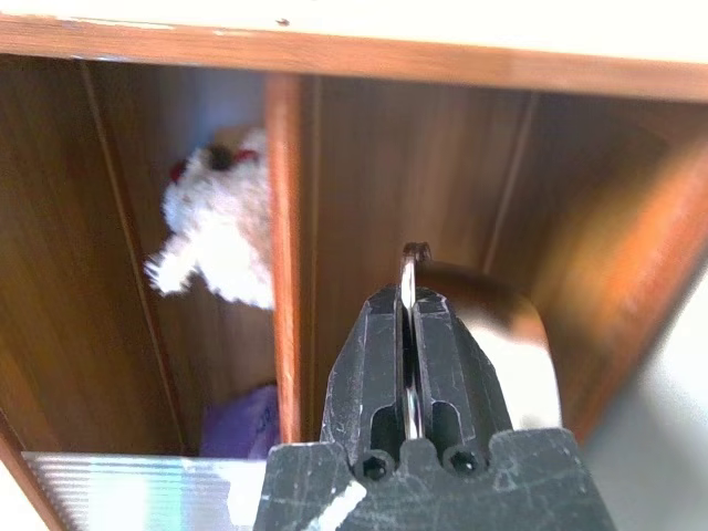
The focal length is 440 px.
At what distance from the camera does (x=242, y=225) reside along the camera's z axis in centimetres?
25.6

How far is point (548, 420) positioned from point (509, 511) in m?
0.058

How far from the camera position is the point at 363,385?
75mm

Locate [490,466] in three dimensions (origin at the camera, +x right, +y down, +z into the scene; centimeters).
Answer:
(2.0, 2.9, 6.0)

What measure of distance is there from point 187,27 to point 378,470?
110 mm

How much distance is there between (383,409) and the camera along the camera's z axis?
2.79 inches

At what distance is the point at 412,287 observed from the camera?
0.104 metres

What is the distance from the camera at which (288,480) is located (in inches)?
2.41

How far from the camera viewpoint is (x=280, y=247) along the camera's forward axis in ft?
0.655

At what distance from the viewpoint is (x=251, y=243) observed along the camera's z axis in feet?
0.837

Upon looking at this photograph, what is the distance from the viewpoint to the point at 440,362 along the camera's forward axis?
77mm

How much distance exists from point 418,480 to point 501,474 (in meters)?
0.011

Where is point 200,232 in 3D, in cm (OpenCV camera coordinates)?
(-9.0, -1.9, 25.9)

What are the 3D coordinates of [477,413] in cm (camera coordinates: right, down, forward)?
(2.0, 2.4, 6.9)

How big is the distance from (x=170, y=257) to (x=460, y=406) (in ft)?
0.792

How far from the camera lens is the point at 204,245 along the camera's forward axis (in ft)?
0.851
